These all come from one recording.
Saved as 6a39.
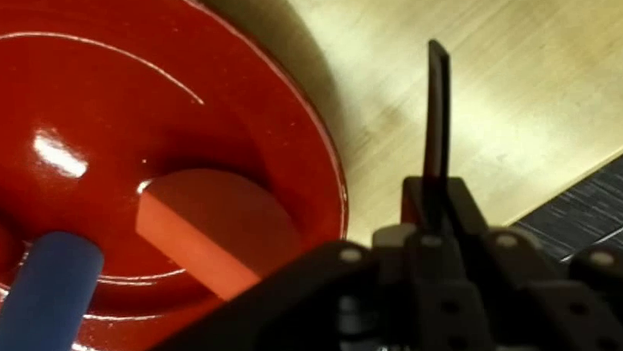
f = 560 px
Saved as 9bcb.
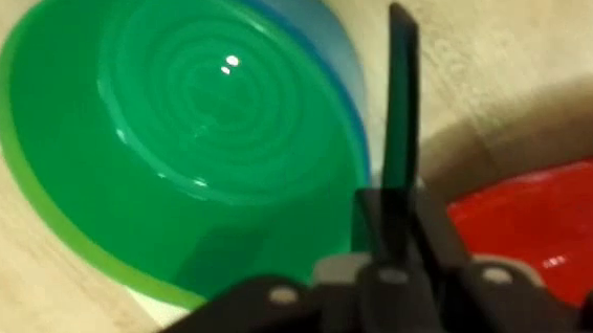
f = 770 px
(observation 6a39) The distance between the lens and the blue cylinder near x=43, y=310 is 28.3 cm.
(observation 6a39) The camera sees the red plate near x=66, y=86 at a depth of 25.3 cm.
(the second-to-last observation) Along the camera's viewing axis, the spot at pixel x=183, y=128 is 26.4 cm out.
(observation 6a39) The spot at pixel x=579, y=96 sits 23.9 cm from the camera.
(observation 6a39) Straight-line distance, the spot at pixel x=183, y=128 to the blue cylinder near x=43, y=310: 11.4 cm.
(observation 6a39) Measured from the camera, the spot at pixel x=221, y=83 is 23.6 cm away.
